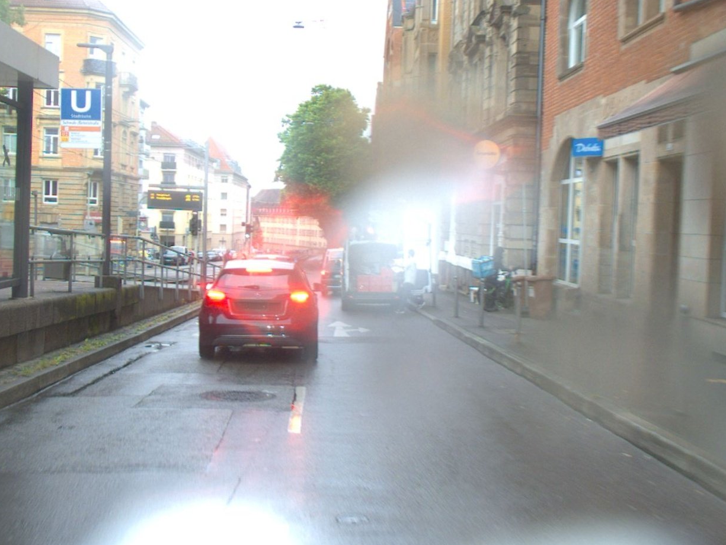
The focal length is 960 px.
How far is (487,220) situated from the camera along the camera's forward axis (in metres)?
30.6

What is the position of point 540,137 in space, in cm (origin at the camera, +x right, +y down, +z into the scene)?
(482, -349, 2617)

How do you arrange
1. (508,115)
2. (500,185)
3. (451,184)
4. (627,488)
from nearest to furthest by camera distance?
(627,488), (508,115), (500,185), (451,184)

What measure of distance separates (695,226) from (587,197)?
6.56 metres

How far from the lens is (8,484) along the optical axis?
262 inches

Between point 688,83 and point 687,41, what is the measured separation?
2065 millimetres

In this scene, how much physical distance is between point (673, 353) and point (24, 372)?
29.0ft

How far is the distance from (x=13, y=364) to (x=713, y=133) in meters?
9.53

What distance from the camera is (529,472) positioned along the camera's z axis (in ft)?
23.7

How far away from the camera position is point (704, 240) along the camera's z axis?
43.8 ft

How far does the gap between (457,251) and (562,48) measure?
15.3 metres

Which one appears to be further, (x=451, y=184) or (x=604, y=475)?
(x=451, y=184)

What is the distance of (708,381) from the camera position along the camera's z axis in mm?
10810

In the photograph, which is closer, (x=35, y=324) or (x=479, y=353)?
(x=35, y=324)

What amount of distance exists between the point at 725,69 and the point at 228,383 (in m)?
7.46

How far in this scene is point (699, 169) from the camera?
1487 centimetres

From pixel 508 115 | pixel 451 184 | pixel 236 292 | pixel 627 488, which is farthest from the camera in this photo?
pixel 451 184

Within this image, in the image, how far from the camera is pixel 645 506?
634cm

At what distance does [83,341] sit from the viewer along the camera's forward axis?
14507 millimetres

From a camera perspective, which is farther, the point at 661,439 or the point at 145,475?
the point at 661,439

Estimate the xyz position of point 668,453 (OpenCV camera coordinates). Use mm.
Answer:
(2348, 1330, 7447)

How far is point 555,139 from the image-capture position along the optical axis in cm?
2213

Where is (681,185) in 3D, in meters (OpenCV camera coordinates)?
(5.03, -1.30, 15.31)
